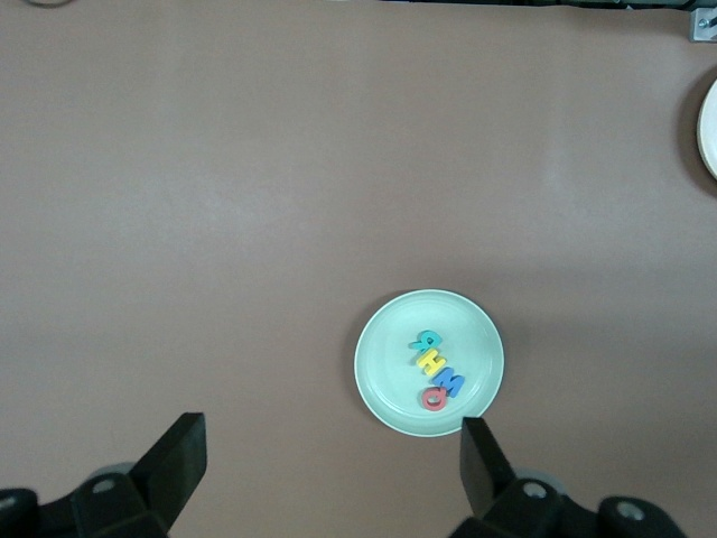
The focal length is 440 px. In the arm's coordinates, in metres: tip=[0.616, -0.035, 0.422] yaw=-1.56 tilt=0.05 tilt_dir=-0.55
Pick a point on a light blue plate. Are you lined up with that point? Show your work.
Light blue plate: pixel (392, 383)
Where the gripper would land: (346, 306)
Gap right in the image: about 0.062 m
Gap up in the image: about -0.109 m
Image right, in the arm's axes = (cos(yaw), sin(yaw)) = (cos(-1.56), sin(-1.56)) = (0.011, -1.000)
Image up, in the arm's axes = (-sin(yaw), cos(yaw)) = (1.000, 0.011)
Move = gap right * image right + gap up * image up = 0.062 * (0.011, -1.000) + (-0.109) * (1.000, 0.011) = (-0.108, -0.063) m
Goal = tip + move = (0.616, -0.035) + (-0.108, -0.063) = (0.508, -0.098) m
Distance to move = sqrt((-0.108)^2 + (-0.063)^2) = 0.125 m
Lined up (within 0.02 m)? 0.125 >= 0.02, so no
